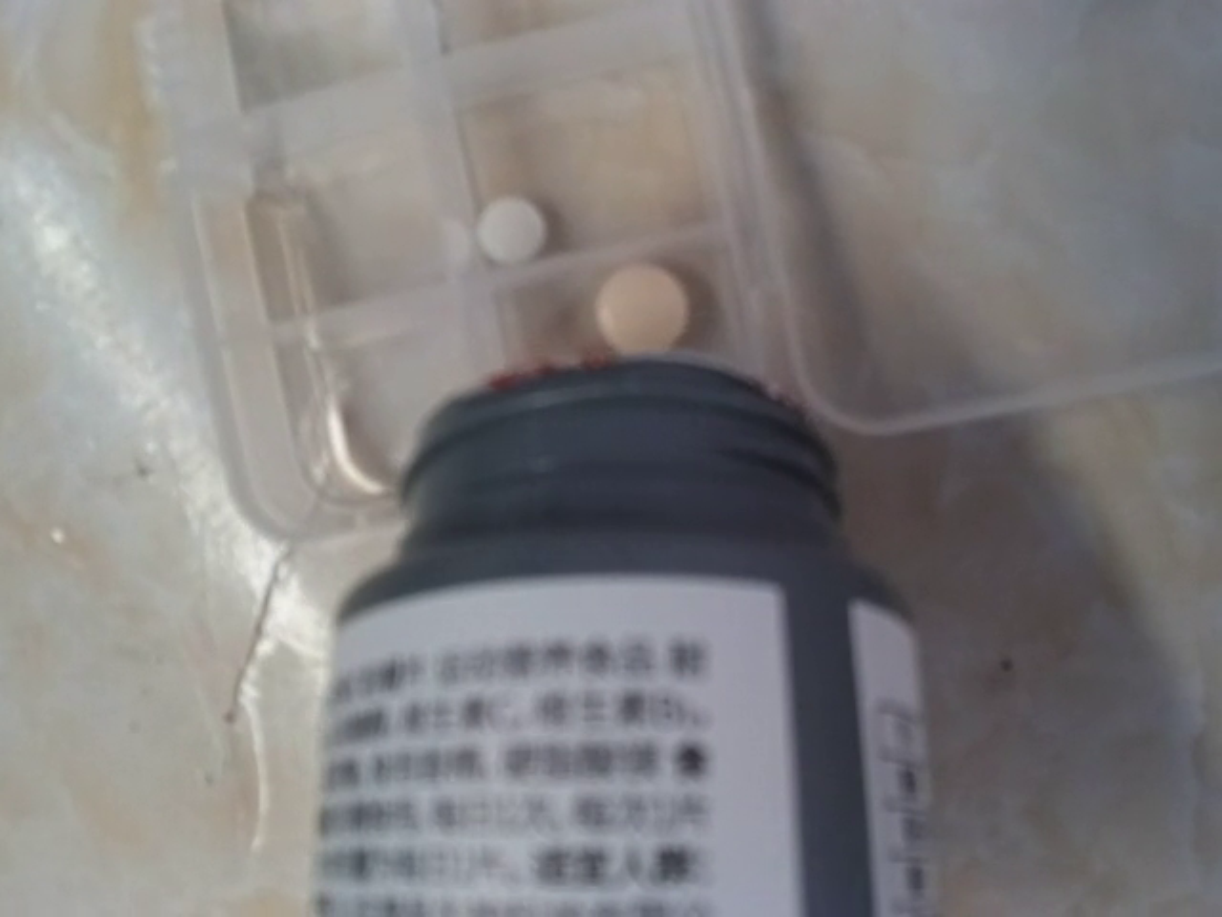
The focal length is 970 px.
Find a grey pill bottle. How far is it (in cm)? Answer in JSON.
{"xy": [655, 478], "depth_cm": 7.2}
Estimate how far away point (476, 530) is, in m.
0.07
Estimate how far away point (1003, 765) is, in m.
0.13
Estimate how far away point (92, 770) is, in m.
0.14
